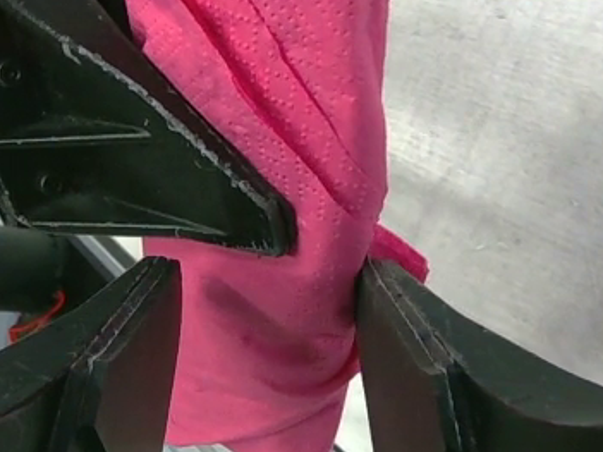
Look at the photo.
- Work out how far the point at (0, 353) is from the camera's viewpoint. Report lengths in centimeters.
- The depth is 8.9 centimeters.
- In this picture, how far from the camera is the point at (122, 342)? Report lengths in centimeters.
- Around 9.5 centimeters.
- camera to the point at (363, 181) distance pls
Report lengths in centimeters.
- It's about 12.6 centimeters away.
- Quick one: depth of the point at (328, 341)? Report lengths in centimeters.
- 14.8 centimeters, roughly.
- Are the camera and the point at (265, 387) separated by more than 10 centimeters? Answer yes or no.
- Yes
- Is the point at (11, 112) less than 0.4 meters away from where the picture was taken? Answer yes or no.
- Yes
